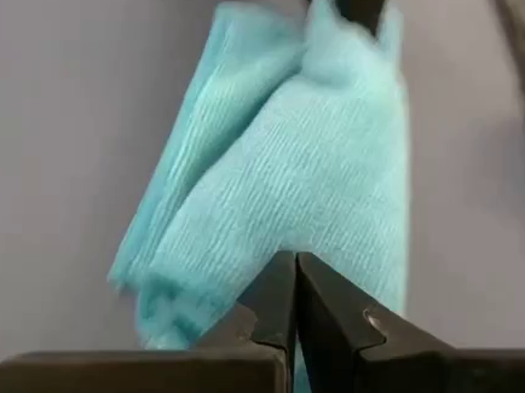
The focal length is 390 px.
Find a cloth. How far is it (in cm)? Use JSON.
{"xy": [282, 175], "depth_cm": 11.7}
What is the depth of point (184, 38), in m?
0.177
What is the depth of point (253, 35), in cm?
15.2
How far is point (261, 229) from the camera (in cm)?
11.2
